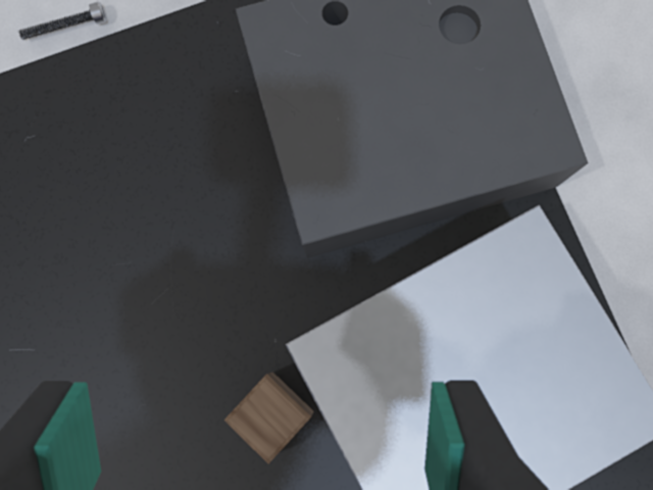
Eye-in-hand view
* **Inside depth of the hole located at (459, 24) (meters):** 0.006
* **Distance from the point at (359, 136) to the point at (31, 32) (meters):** 0.163
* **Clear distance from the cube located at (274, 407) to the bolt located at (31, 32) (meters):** 0.176
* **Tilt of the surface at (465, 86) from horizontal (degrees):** 0
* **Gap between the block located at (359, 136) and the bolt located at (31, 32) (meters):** 0.067
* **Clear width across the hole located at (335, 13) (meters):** 0.011
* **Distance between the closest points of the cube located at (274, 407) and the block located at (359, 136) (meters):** 0.050
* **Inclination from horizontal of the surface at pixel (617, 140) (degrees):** 0
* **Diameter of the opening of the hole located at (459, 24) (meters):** 0.017
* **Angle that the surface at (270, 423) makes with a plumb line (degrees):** 90
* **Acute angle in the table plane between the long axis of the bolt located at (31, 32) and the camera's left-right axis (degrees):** 17
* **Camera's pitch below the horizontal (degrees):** 80
